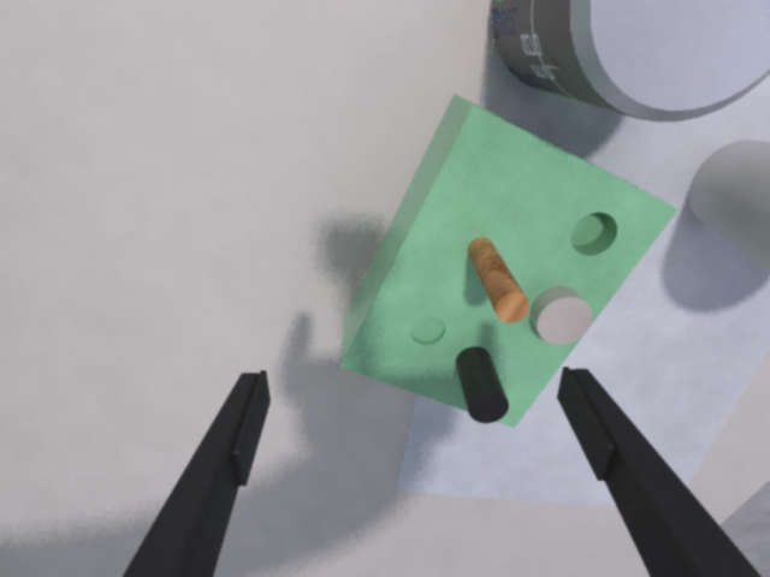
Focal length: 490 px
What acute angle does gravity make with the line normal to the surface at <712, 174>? approximately 84°
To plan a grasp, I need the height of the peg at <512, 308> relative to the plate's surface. approximately 6 centimeters
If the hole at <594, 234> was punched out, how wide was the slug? approximately 2 centimeters
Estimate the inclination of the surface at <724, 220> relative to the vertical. approximately 6°
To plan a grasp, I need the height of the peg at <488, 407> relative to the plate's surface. approximately 4 centimeters
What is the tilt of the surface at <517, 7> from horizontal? approximately 90°
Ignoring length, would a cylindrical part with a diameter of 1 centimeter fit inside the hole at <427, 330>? yes
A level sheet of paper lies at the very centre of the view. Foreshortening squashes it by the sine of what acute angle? approximately 63°
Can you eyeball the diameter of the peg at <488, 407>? approximately 2 centimeters
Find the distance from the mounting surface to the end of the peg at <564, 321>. approximately 1 centimeter
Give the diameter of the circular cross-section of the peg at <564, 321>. approximately 3 centimeters
